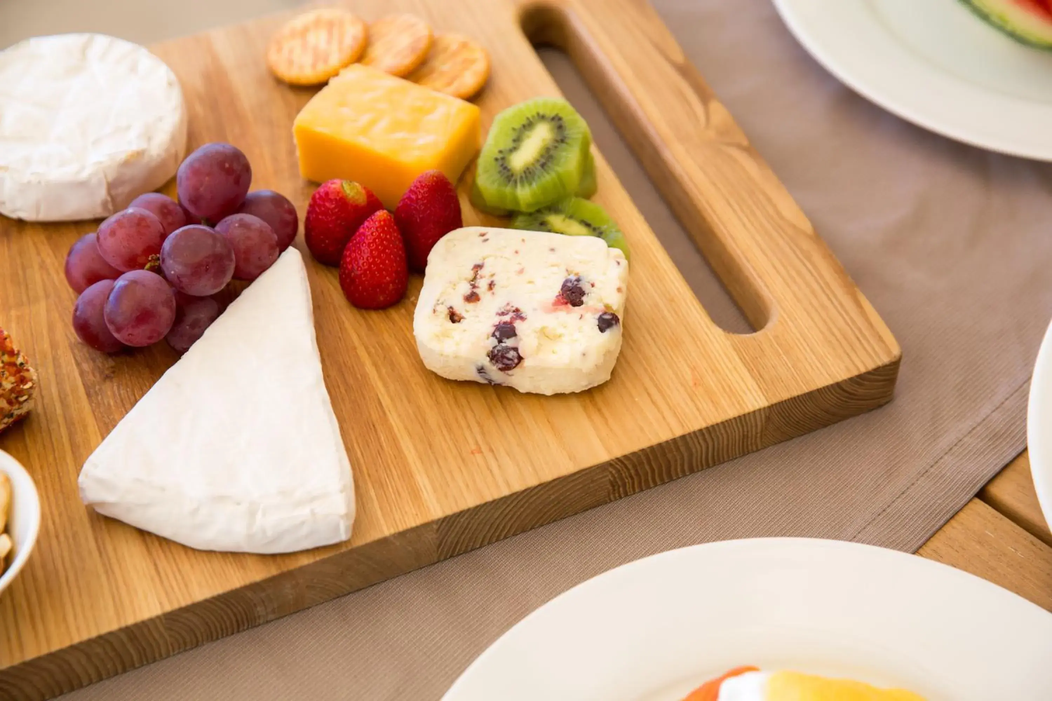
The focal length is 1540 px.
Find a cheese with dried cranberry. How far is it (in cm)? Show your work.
Location: (523, 309)
Edges: (418, 305), (622, 313)
Size in pixels = √((622 − 418)² + (313 − 305)²) = 204 px
True size ≈ 7.6 cm
Depth = focal length × true size ÷ size in pixels = 1540 × 7.6 ÷ 204 = 57.4 cm
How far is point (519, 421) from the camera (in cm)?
56.0
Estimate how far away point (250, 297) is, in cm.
58.0
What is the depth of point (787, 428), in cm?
57.1
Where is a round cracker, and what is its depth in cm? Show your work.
Location: (316, 45)
Edges: (268, 66), (365, 24)
Size in pixels = √((365 − 268)² + (66 − 24)²) = 106 px
True size ≈ 4.6 cm
Depth = focal length × true size ÷ size in pixels = 1540 × 4.6 ÷ 106 = 66.8 cm
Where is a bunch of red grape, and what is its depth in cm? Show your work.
Location: (177, 254)
Edges: (76, 330), (274, 191)
Size in pixels = √((274 − 76)² + (330 − 191)²) = 242 px
True size ≈ 9.0 cm
Depth = focal length × true size ÷ size in pixels = 1540 × 9.0 ÷ 242 = 57.3 cm
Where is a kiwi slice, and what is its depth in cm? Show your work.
Location: (532, 156)
Edges: (487, 204), (574, 109)
Size in pixels = √((574 − 487)² + (204 − 109)²) = 129 px
True size ≈ 5.2 cm
Depth = focal length × true size ÷ size in pixels = 1540 × 5.2 ÷ 129 = 62.1 cm
